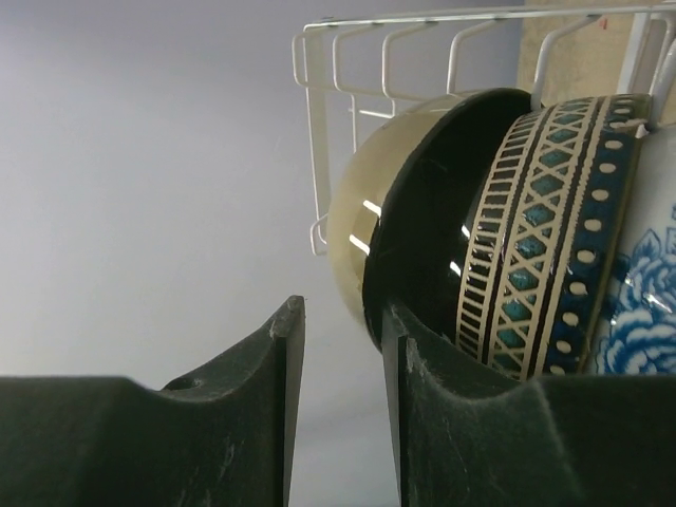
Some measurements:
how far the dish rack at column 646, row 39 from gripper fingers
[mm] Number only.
251
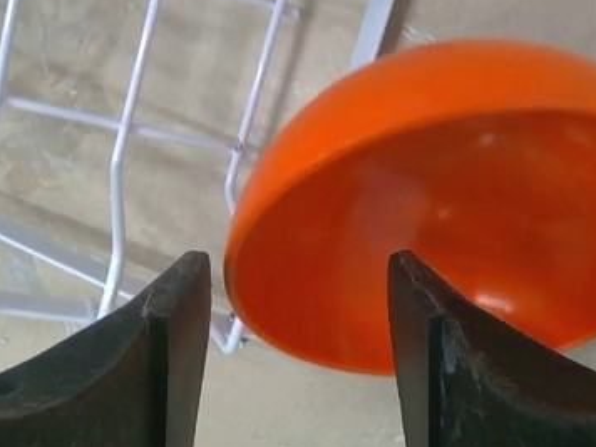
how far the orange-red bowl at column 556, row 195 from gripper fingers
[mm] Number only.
69
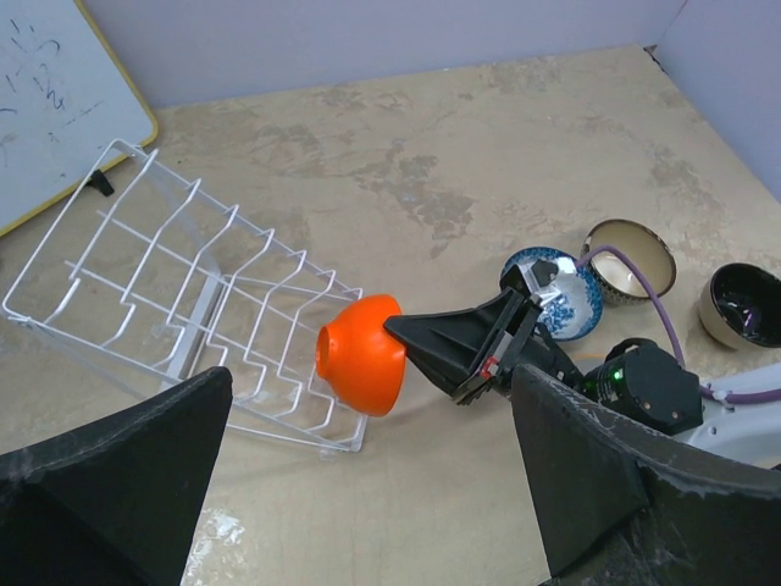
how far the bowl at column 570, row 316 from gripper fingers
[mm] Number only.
447
